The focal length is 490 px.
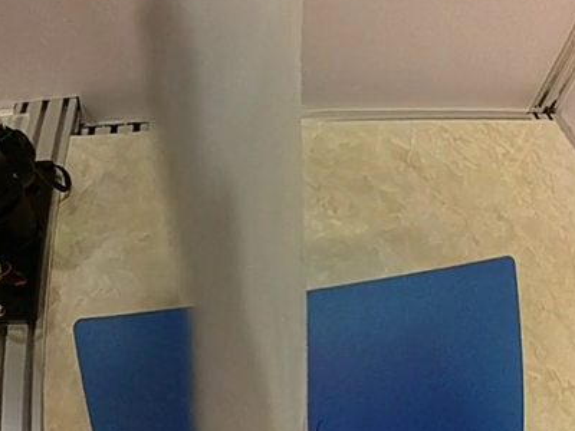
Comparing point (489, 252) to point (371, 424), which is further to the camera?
point (489, 252)

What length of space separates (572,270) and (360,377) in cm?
35.3

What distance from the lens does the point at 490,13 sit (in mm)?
594

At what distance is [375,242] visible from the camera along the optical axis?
510 mm

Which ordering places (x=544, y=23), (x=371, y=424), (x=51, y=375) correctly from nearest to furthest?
(x=371, y=424) < (x=51, y=375) < (x=544, y=23)

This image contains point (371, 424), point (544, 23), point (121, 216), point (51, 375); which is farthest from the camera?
point (544, 23)

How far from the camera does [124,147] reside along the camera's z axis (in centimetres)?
55.3

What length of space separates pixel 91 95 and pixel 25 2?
162mm

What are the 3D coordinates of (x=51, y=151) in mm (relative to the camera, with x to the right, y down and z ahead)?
(-283, -75, 538)

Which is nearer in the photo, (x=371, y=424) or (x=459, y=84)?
(x=371, y=424)

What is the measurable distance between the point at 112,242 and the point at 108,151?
0.128 metres

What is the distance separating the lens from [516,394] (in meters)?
0.339

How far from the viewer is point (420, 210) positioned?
0.544 meters

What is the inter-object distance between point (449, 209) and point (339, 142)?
0.155 meters

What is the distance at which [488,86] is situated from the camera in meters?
0.709

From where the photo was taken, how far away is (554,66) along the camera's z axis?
685mm

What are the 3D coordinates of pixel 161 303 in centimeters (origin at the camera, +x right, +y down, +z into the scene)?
(-11.7, 8.2, 44.1)

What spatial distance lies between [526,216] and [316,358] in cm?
38.2

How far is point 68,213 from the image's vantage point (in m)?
0.488

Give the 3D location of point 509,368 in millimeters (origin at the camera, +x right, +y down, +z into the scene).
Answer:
(169, 118, 337)

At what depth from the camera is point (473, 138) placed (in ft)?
2.073

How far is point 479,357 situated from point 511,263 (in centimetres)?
7.3

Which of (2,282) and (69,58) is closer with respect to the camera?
(2,282)
